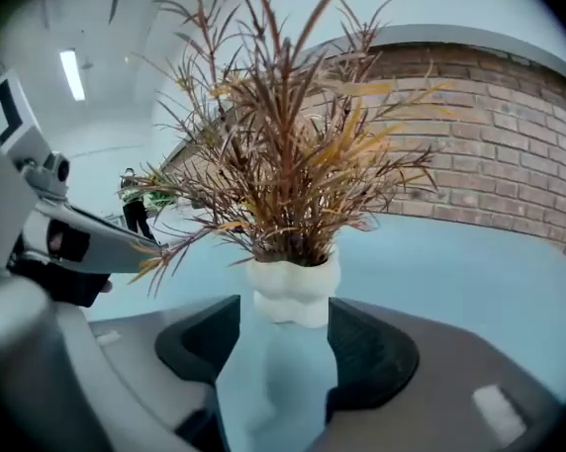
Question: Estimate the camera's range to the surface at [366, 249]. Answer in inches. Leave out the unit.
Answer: 10.9

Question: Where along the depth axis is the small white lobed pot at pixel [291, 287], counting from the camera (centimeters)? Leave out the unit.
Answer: 11.2

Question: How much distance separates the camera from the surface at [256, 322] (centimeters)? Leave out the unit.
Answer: 14.9

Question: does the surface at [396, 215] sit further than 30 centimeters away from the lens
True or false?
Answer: True.

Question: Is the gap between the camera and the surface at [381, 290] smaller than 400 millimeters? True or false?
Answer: True.

